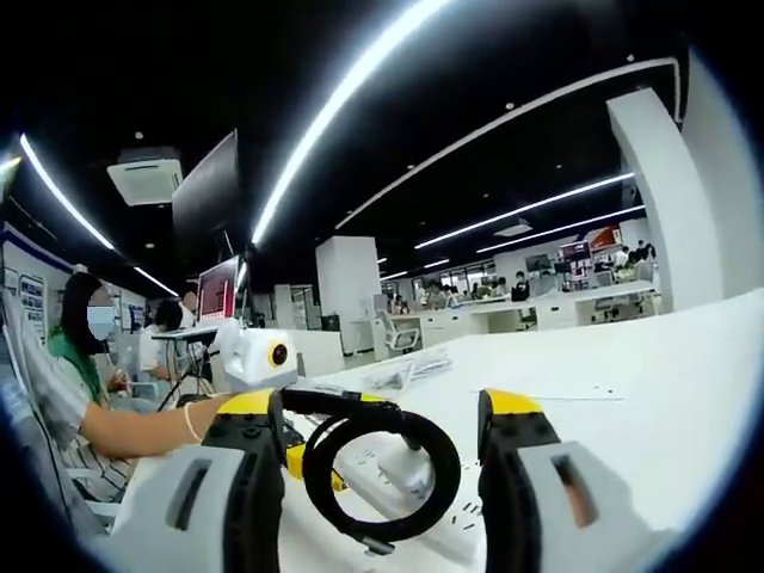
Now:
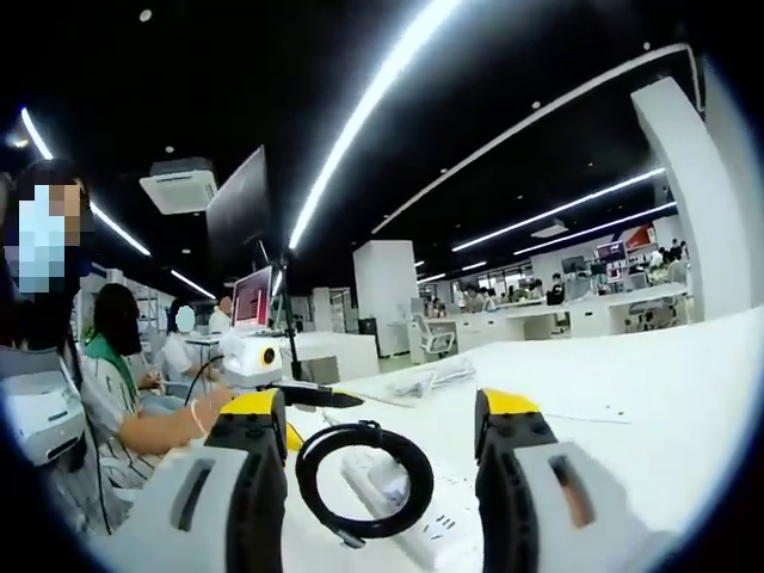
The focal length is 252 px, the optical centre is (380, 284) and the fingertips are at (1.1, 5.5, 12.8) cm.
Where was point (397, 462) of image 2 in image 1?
[414, 448]
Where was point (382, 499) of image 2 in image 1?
[396, 494]
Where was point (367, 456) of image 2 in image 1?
[366, 450]
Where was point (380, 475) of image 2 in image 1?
[398, 465]
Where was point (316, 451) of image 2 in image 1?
[331, 441]
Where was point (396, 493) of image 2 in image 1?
[419, 484]
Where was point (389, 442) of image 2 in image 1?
[412, 423]
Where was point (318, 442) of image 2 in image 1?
[329, 431]
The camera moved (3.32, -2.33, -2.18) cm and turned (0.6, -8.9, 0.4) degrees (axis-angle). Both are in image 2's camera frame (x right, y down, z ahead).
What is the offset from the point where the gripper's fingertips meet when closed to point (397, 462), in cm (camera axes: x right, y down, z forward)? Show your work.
In image 1: (414, 448)
Lens distortion: large, but it mostly cancels out here
With the camera's turn undone = (414, 448) rotated by (-0.6, 8.9, -0.4) degrees = (457, 457)
Parallax in x = 457 - 397 = 60 px
Pixels from centre = 457 - 380 = 77 px
Depth = (focal length * move right - pixels from centre * move ahead) / parallax = (252 * 3.32 - 77 * (-2.18)) / 60 = (836.64 - (-167.86)) / 60 = 1004.5 / 60 = 16.7 cm
Right of the camera ~ 1.3 cm
Down from the camera ~ 14.5 cm
From the fingertips = (right, down, depth) - fingertips = (1.3, 14.5, 16.7) - (1.1, 5.5, 12.8) = (0.2, 9.0, 3.9) cm
Between the fingers? no
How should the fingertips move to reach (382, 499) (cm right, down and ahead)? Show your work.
In image 1: (396, 494)
Lens distortion: large, but it mostly cancels out here
With the camera's turn undone = (396, 494) rotated by (-0.6, 8.9, -0.4) degrees = (438, 503)
Parallax in x = 438 - 382 = 56 px
Pixels from centre = 438 - 380 = 58 px
Depth = (focal length * move right - pixels from centre * move ahead) / parallax = (252 * 3.32 - 58 * (-2.18)) / 56 = (836.64 - (-126.44)) / 56 = 963.08 / 56 = 17.2 cm
Right of the camera ~ 0.2 cm
Down from the camera ~ 20.2 cm
From the fingertips = (right, down, depth) - fingertips = (0.2, 20.2, 17.2) - (1.1, 5.5, 12.8) = (-0.9, 14.7, 4.4) cm
Between the fingers? no
